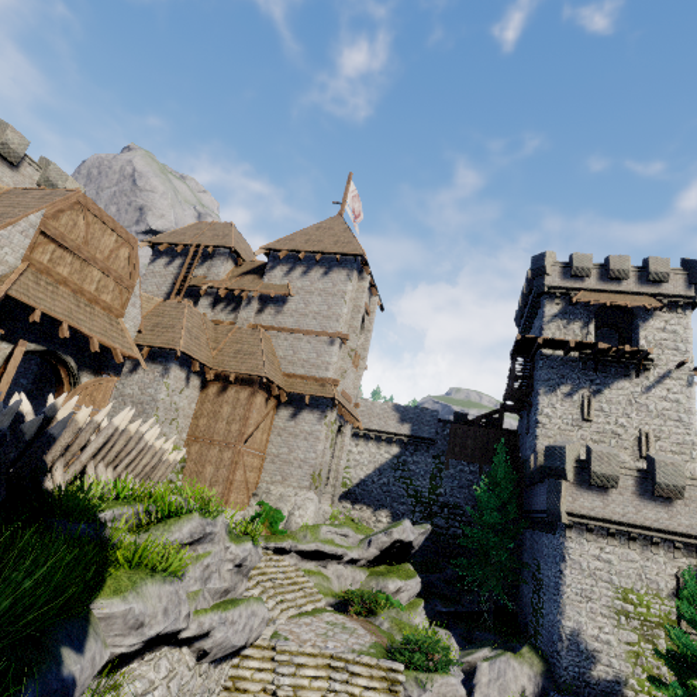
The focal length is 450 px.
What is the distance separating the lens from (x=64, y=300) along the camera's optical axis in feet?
49.3

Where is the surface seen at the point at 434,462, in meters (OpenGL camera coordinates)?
(7.45, -9.78, -38.72)

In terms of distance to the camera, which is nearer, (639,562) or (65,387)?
(65,387)

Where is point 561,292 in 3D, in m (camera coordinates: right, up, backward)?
(15.81, 4.22, -32.93)

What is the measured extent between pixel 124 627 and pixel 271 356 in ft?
61.4

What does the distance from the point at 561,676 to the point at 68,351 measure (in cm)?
2600

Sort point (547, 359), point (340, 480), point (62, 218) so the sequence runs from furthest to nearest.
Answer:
point (547, 359), point (340, 480), point (62, 218)

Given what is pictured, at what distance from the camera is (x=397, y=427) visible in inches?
1573

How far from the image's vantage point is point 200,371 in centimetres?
2351

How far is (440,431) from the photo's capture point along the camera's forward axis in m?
39.5

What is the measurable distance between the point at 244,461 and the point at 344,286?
11706mm

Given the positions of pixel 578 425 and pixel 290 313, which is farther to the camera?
pixel 578 425

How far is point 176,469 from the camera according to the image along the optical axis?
21.7m

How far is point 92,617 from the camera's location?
271 inches

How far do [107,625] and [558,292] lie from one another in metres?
33.4

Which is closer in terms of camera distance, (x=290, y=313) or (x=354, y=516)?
(x=290, y=313)

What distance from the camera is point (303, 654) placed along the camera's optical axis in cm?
1381

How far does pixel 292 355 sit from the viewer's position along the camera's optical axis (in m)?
26.8

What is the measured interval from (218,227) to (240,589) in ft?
83.8

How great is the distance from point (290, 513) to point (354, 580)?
525cm

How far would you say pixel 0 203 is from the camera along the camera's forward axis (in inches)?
592

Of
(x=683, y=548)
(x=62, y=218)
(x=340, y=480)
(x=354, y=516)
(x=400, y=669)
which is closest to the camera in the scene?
(x=400, y=669)

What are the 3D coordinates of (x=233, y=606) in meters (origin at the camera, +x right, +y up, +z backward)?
(-2.73, -6.12, -10.87)
